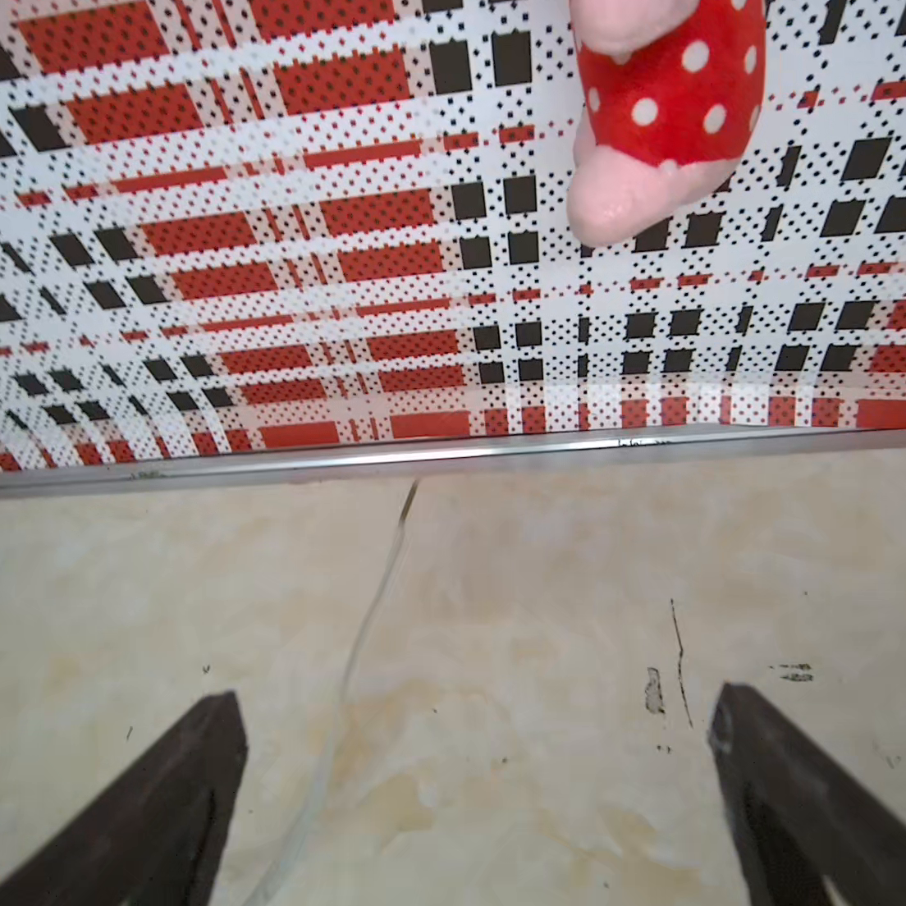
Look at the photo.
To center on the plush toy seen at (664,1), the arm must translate right.
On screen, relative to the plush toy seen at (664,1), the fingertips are lower.
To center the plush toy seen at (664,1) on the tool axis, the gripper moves 5.4 cm right and 11.9 cm up.
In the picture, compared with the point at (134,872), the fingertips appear higher.
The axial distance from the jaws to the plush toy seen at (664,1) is 12.8 cm.
